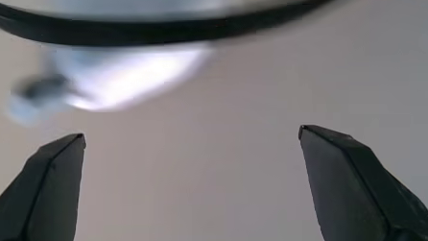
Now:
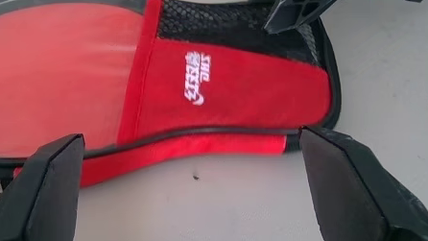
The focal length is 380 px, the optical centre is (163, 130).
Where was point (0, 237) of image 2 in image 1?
on the gripper
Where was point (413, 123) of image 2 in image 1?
out of view
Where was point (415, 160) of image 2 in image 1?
out of view
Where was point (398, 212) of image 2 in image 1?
on the gripper
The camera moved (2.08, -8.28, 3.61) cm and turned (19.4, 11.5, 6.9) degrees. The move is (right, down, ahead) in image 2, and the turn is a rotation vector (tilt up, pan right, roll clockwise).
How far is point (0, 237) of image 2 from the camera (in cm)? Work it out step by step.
Match in image 1: it moves with the camera, so can't triangulate
Depth by eye ≈ 7.5 cm
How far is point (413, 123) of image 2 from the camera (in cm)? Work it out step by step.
Match in image 1: out of view, so can't triangulate
Depth by eye ≈ 25.0 cm
